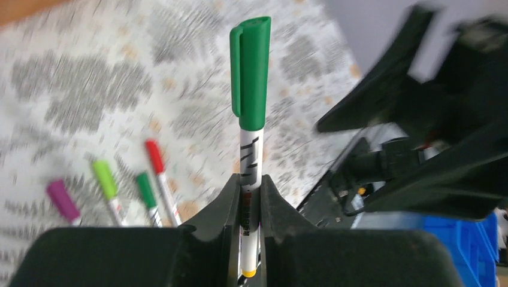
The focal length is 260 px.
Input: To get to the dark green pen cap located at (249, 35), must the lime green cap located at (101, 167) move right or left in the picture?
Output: Right.
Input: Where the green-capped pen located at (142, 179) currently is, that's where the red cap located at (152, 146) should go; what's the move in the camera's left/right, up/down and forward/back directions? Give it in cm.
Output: 0.7 centimetres left, 3.6 centimetres down, 1.2 centimetres back.
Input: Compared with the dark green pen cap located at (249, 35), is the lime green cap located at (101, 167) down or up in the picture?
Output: Down.
